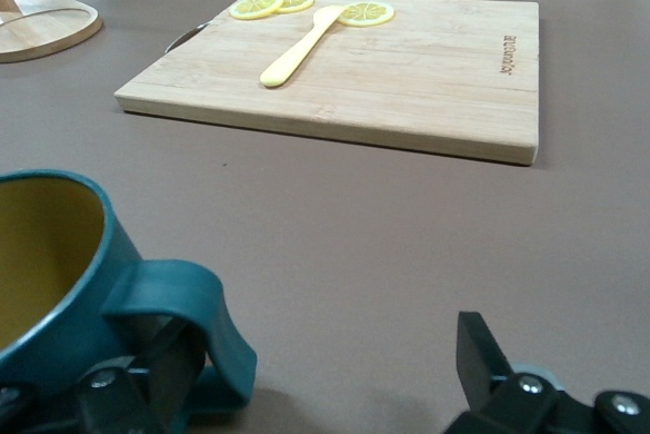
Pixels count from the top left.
TCP correction for the cup at [50, 285]:
11 centimeters to the left; 2 centimeters up.
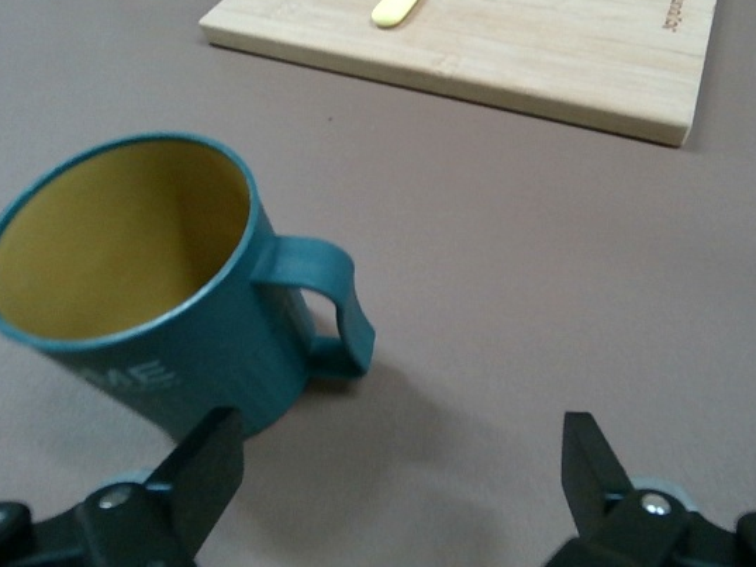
TCP correction for the cup at [133, 300]:
11 centimeters to the left; 3 centimeters up.
